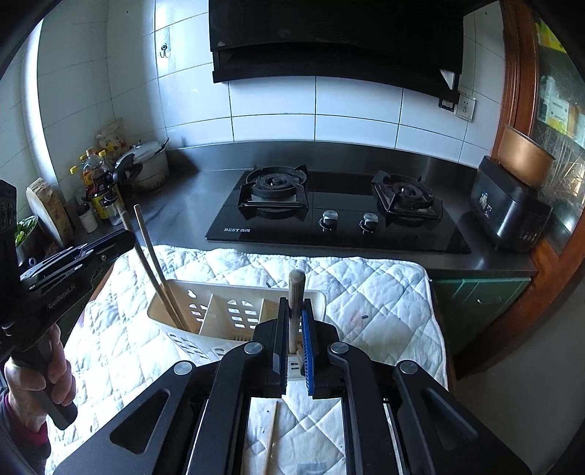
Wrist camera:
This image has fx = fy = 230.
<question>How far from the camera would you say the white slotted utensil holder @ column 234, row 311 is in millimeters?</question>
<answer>The depth is 269 mm.</answer>
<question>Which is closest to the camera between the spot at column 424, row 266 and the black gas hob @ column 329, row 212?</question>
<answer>The nearer one is the spot at column 424, row 266.</answer>
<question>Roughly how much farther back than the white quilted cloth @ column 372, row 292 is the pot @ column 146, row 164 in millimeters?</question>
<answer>Something like 306 mm.</answer>
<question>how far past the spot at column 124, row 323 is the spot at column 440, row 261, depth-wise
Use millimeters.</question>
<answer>Approximately 147 mm.</answer>
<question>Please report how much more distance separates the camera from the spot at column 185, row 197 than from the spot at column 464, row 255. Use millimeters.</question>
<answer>Roughly 237 mm farther from the camera.</answer>
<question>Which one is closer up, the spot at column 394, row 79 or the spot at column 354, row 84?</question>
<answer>The spot at column 394, row 79 is closer.</answer>
